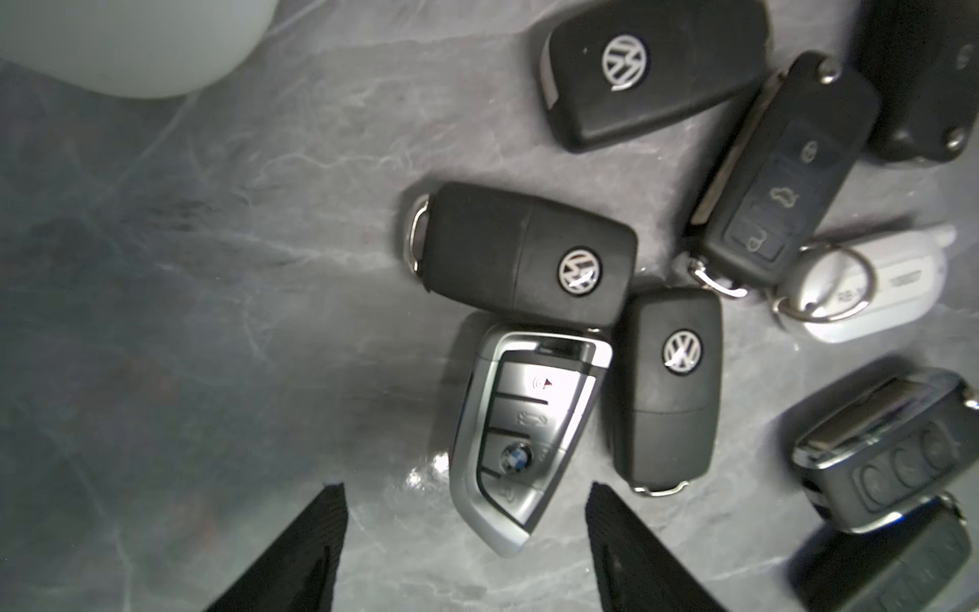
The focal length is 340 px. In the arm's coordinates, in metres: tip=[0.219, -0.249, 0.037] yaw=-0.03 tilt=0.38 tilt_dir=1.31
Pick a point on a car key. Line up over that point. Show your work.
Car key: pixel (538, 373)
Spot straight below the gripper: (470, 477)
Offset right in the image ≈ 0.020 m
Offset up in the image ≈ 0.031 m
Image right, in the arm's axes = (cos(yaw), sin(yaw)) = (cos(-0.03), sin(-0.03)) = (1.000, -0.030)
Image up, in the arm's axes = (-sin(yaw), cos(yaw)) = (0.030, 1.000)
Move = offset right × image right + offset up × image up = 0.020 × (1.000, -0.030) + 0.031 × (0.030, 1.000) = (0.021, 0.030) m
Goal = tip + move = (0.219, -0.249) + (0.021, 0.030) = (0.240, -0.219) m
Length of the move = √(0.021² + 0.030²) = 0.037 m
Already lined up (within 0.02 m)? 0.037 ≥ 0.02, so no
